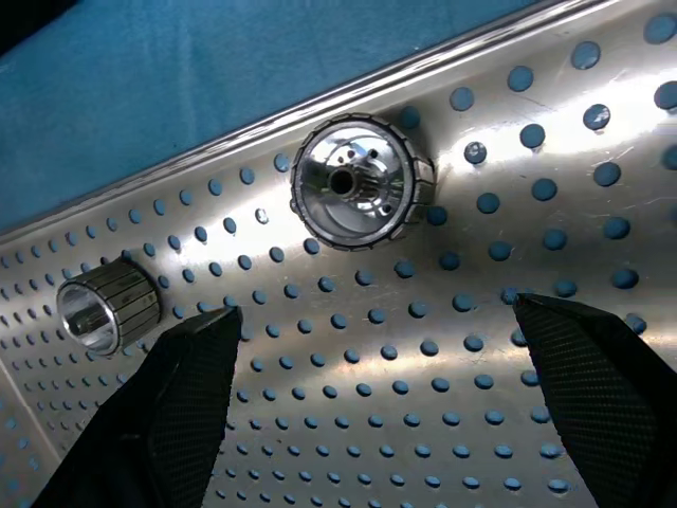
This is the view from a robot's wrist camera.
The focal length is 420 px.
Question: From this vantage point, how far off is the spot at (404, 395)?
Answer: 181 millimeters

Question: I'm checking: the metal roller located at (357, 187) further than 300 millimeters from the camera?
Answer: No

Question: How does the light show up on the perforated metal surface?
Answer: As bright, shiny reflections

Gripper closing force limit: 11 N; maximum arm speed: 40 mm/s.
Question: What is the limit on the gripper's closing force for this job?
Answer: 11 N

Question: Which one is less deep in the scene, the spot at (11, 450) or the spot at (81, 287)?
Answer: The spot at (81, 287)

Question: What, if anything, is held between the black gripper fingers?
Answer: Nothing is held between the fingers.

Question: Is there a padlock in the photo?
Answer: No, there is no padlock in the photo.

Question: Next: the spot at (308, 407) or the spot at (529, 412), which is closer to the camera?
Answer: The spot at (529, 412)

